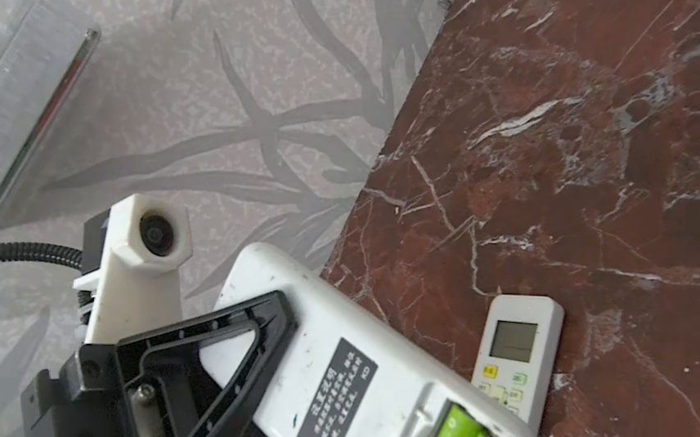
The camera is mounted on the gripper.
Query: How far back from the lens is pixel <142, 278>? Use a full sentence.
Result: Relative to the camera, pixel <142, 278> sits at a depth of 27 cm.
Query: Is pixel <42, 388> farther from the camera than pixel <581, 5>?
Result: No
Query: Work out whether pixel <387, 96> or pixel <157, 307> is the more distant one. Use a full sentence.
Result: Checking pixel <387, 96> against pixel <157, 307>, the farther from the camera turns out to be pixel <387, 96>.
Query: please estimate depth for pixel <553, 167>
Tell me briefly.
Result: Pixel <553, 167> lies at roughly 43 cm from the camera.
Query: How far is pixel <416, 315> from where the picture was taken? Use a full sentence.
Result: The distance between the camera and pixel <416, 315> comes out to 49 cm.
